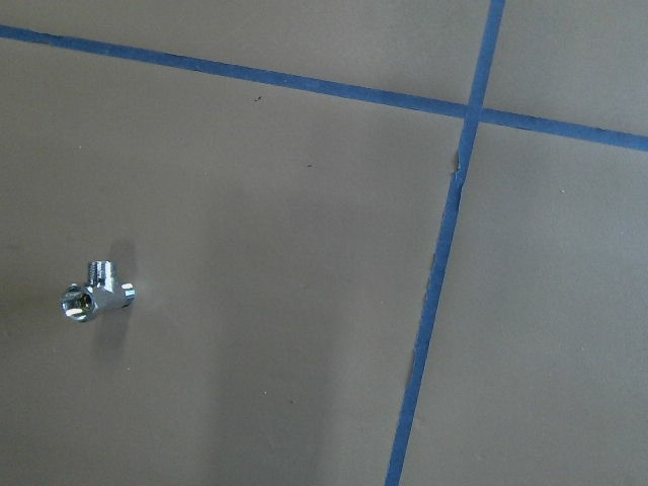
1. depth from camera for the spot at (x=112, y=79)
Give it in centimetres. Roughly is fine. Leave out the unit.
37
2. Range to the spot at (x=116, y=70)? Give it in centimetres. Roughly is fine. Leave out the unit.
37
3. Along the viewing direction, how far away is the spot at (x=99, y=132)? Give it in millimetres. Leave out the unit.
372
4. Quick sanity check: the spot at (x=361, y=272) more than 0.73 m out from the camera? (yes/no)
No
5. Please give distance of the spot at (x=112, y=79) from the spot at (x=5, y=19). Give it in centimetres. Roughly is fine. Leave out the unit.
11
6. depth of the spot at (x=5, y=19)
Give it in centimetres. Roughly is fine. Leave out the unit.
38
